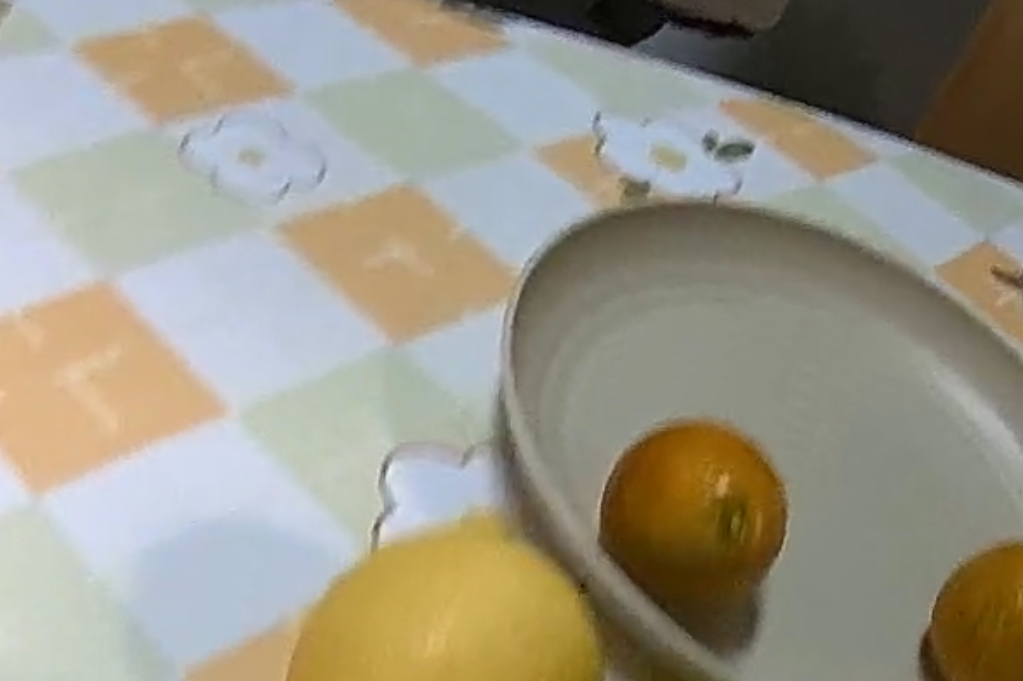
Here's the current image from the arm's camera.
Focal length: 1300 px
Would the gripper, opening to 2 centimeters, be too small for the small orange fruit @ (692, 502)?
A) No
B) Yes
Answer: B)
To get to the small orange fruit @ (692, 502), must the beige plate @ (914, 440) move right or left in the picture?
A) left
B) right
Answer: A)
